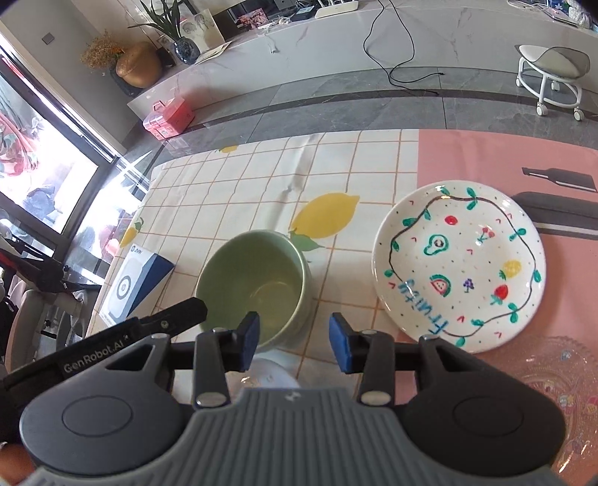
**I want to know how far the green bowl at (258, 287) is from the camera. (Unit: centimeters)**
approx. 23.6 cm

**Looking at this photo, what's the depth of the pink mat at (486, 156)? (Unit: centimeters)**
approx. 21.4 cm

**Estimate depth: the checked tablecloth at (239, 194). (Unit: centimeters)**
approx. 32.4 cm

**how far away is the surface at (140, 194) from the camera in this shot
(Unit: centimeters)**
approx. 141.1 cm

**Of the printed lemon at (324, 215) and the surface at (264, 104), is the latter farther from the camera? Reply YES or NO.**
YES

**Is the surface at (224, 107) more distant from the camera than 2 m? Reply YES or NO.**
NO

